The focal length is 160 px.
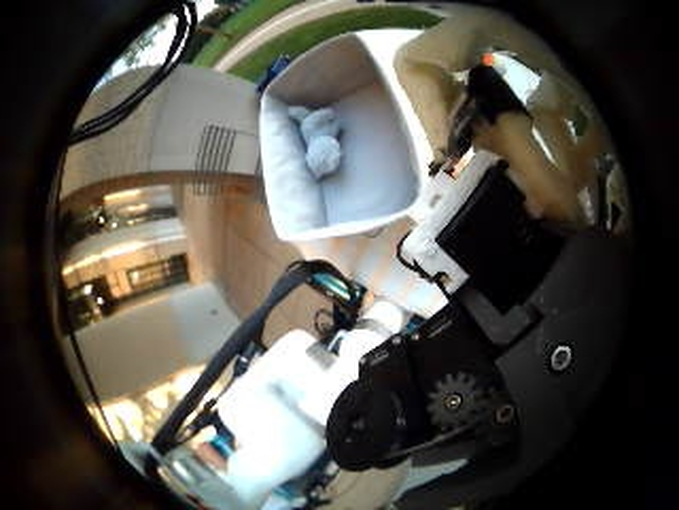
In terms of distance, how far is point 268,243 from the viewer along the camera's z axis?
1.820 metres

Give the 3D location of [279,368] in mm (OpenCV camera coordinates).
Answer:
(-81, 162, 182)

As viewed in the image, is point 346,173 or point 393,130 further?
point 346,173

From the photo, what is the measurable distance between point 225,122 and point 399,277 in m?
1.509

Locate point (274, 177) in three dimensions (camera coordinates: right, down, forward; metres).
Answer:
(-0.118, -0.135, 0.274)

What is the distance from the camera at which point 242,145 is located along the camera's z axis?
3.495 ft

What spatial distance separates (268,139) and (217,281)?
4.016 m

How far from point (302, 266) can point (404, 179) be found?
9.72 inches

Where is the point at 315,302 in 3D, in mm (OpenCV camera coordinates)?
(-238, 540, 1615)

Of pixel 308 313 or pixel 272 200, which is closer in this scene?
pixel 272 200

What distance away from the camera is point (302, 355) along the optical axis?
20.6cm

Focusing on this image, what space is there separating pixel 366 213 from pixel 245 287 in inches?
105.71

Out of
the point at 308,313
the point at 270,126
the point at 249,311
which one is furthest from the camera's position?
the point at 249,311

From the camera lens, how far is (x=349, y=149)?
32.6 cm

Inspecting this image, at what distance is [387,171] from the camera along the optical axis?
0.295 metres

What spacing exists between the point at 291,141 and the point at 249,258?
218.3 cm

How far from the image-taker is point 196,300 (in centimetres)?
285.2

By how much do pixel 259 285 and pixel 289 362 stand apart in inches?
87.02

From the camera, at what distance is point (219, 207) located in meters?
2.432

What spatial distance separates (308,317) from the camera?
1.721 meters

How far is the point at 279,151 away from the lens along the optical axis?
0.282 m

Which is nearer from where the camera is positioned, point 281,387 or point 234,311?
point 281,387

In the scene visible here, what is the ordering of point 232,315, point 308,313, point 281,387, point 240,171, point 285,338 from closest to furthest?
point 281,387 < point 285,338 < point 240,171 < point 308,313 < point 232,315
